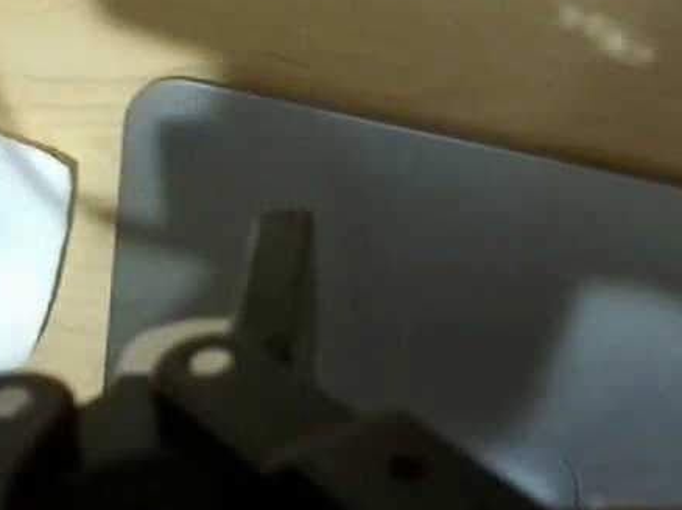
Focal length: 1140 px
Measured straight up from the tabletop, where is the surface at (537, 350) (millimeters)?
0
